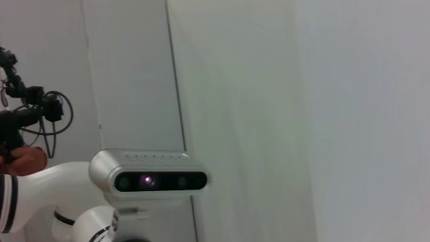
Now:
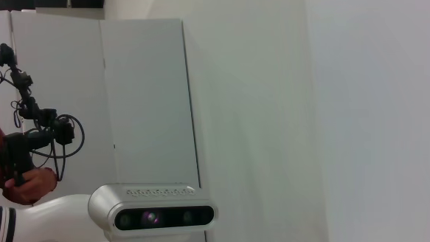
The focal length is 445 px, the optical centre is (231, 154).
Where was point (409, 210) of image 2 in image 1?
[388, 180]
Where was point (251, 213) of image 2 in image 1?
[238, 190]
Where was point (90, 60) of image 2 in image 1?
[73, 39]
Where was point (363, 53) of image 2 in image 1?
[345, 30]
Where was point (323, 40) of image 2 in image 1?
[306, 18]
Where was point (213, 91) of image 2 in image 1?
[198, 70]
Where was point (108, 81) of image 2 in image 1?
[92, 60]
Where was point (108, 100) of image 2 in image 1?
[93, 80]
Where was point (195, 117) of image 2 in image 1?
[181, 96]
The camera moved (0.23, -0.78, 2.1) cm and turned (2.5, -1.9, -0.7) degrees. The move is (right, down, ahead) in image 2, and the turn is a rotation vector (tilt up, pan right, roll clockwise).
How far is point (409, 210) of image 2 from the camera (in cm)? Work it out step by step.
In image 1: (388, 180)
Lens distortion: small
With the camera's turn undone = (388, 180) rotated by (-2.5, 1.9, 0.7) degrees = (405, 202)
Shift in y = 202 - 210 = -8 px, too small to triangulate
Depth by eye ≈ 60.9 cm
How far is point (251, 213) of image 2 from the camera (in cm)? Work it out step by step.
In image 1: (238, 190)
Lens distortion: small
With the camera's turn undone = (238, 190) rotated by (-2.5, 1.9, 0.7) degrees = (252, 210)
Shift in y = 210 - 213 = -3 px, too small to triangulate
Depth by eye ≈ 147.7 cm
